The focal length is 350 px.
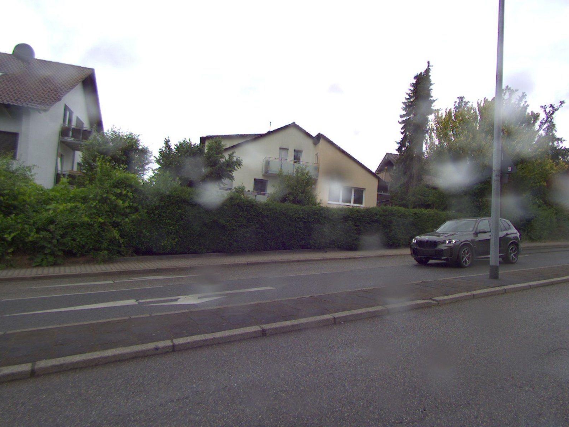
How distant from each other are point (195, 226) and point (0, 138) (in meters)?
12.7

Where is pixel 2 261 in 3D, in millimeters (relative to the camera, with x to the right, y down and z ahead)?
(-8784, 1433, 10747)

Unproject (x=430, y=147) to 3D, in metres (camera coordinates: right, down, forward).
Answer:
(11.84, -5.13, 28.61)

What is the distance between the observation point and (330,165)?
29.0 meters

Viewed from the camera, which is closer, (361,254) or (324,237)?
(361,254)

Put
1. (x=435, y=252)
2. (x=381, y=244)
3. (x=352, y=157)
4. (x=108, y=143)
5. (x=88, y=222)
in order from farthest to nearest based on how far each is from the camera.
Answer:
(x=352, y=157) > (x=381, y=244) > (x=108, y=143) > (x=435, y=252) > (x=88, y=222)

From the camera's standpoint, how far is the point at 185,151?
76.3ft

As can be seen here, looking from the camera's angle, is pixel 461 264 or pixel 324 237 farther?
pixel 324 237

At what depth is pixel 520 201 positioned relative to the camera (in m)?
29.1

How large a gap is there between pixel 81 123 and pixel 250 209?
62.6ft

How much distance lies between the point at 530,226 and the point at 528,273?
79.0 ft

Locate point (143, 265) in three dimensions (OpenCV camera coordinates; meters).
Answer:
(-4.55, 1.63, 11.24)

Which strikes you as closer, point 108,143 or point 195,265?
point 195,265

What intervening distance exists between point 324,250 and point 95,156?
1051 centimetres

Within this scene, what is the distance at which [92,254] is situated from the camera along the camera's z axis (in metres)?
12.2

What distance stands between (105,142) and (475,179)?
23.0m

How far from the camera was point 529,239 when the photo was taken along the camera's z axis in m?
28.0

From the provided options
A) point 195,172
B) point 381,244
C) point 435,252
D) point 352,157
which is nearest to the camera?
point 435,252

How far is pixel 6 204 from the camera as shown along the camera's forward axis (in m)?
11.5

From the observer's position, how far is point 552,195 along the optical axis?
33.8 metres

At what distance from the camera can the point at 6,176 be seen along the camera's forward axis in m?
12.4

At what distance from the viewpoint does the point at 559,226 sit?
3200 cm

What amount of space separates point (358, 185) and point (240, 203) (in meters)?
16.8
